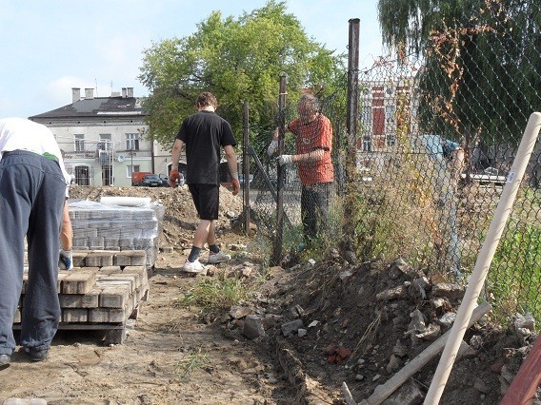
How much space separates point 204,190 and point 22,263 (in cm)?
336

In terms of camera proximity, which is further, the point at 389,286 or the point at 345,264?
the point at 345,264

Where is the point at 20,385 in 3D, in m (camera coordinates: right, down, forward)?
(-1.45, 1.07, 3.49)

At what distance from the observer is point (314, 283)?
202 inches

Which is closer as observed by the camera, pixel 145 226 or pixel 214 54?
pixel 145 226

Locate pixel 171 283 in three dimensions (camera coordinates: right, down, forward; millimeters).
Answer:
(-1105, 913, 6755)

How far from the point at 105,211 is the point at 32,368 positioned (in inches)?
135

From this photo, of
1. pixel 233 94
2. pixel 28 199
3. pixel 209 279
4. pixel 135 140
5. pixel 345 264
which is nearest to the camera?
pixel 28 199

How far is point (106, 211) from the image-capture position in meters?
7.05

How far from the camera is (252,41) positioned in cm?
3858

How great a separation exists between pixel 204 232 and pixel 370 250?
254cm

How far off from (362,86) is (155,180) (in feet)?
150

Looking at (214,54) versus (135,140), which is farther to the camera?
(135,140)

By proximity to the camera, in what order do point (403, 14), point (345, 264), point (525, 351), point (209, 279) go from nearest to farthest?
point (525, 351) → point (345, 264) → point (209, 279) → point (403, 14)

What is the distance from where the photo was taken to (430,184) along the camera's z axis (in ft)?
13.4

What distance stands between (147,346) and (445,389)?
7.50 ft

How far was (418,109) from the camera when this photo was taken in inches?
167

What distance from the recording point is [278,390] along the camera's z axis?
360cm

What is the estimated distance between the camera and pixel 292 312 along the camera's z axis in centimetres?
479

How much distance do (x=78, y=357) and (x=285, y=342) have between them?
1.41 m

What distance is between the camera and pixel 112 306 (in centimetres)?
413

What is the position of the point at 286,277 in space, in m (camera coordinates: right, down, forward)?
(0.16, 0.75, 6.09)

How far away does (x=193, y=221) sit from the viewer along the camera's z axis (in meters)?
12.3
